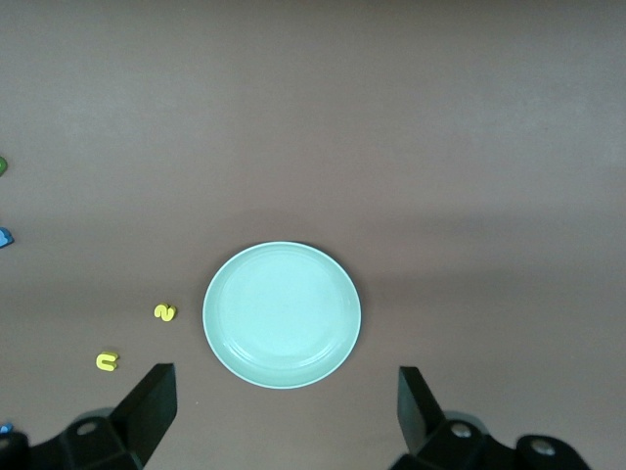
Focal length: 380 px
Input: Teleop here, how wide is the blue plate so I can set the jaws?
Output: 198mm
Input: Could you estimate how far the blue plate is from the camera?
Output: 497mm
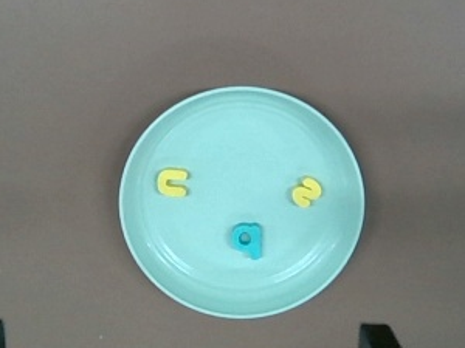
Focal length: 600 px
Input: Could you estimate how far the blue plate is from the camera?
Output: 505mm
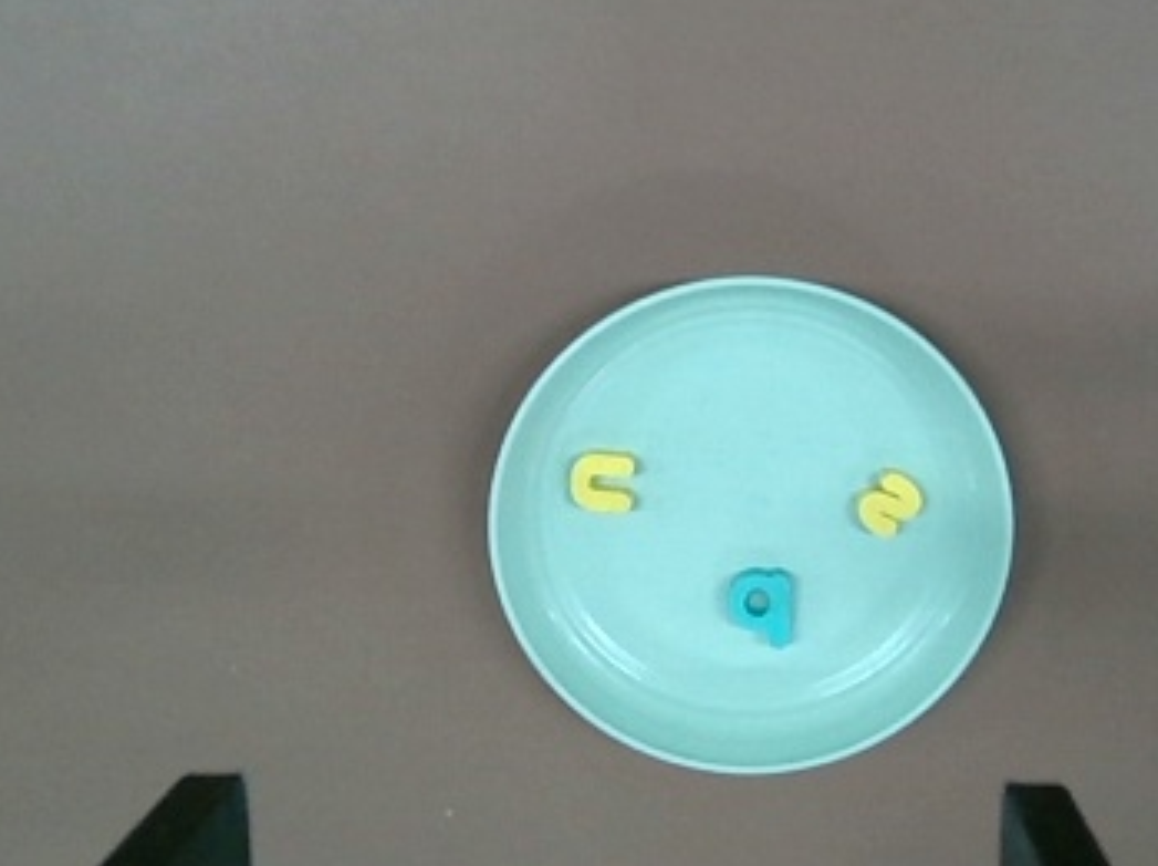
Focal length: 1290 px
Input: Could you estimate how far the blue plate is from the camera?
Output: 507mm
